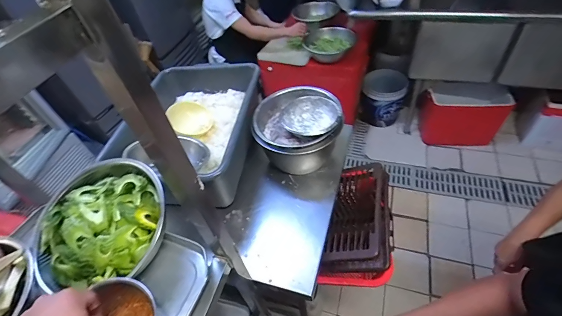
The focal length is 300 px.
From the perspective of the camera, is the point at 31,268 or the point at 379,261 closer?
the point at 31,268

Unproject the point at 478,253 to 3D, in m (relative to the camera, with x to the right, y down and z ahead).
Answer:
(0.982, 0.472, 1.478)

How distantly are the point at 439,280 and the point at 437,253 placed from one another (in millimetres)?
133

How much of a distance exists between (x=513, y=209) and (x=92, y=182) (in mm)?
1883

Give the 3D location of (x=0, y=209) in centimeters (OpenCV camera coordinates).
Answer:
(-122.8, 22.3, 130.0)

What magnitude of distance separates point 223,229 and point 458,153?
1.76m

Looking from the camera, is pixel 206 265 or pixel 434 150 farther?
pixel 434 150

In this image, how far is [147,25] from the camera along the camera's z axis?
2.04 meters

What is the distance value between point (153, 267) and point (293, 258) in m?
0.34

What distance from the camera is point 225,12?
1.69 m

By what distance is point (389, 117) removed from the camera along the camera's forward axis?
2.06 meters

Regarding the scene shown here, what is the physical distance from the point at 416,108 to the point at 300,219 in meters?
1.49

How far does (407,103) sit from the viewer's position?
192.0 cm

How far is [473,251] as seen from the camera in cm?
148.5

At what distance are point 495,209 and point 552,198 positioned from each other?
1.06m

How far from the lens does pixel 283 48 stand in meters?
1.79

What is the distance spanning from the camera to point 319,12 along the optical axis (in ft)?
6.50

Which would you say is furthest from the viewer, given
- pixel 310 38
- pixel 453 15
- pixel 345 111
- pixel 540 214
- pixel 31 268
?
pixel 345 111

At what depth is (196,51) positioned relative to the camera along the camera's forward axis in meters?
2.49

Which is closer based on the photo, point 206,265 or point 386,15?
point 206,265

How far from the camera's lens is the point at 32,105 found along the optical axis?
63.33 inches

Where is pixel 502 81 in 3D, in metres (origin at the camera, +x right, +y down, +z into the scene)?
(1.078, -0.373, 1.448)

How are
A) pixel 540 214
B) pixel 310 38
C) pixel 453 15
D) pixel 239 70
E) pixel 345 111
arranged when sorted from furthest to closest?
pixel 345 111 → pixel 310 38 → pixel 453 15 → pixel 239 70 → pixel 540 214
